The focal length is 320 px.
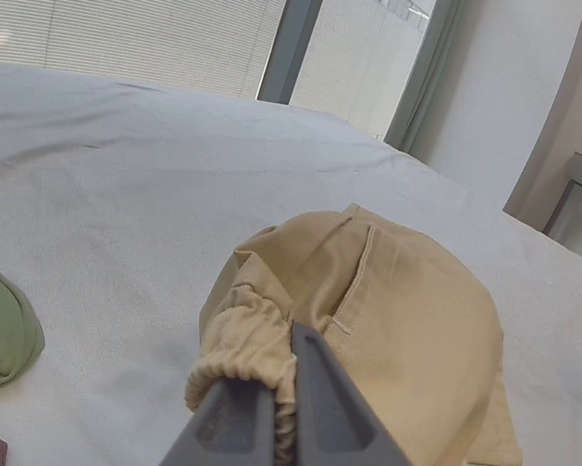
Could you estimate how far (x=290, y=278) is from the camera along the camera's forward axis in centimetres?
10.5

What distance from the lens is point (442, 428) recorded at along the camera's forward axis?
0.112 metres

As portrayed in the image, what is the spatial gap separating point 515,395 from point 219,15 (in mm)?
1434

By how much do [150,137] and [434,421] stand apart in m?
0.619

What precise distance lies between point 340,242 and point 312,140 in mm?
885

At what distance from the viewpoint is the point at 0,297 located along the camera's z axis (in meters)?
0.188

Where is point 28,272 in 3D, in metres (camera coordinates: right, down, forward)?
(-0.228, 0.046, 0.236)

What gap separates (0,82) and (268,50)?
44.65 inches

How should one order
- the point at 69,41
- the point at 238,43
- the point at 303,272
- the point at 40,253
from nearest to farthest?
1. the point at 303,272
2. the point at 40,253
3. the point at 69,41
4. the point at 238,43

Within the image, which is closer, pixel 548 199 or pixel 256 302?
pixel 256 302

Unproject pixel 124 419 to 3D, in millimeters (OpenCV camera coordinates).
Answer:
(-107, 129, 189)

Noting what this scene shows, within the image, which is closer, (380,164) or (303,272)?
(303,272)

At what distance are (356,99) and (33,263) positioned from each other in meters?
1.823

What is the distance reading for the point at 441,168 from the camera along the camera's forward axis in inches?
76.53

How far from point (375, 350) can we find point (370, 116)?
202.1 centimetres

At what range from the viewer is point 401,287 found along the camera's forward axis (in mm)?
139

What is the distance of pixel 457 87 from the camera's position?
5.758 feet

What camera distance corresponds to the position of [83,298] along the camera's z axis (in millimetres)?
246

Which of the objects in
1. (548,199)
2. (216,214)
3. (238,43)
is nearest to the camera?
(216,214)

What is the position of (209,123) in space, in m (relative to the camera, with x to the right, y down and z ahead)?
(-0.212, -0.278, 0.777)

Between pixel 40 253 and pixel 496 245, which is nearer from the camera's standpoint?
pixel 40 253

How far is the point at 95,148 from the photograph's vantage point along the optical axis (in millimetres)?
452

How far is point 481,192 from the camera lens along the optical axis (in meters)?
1.826
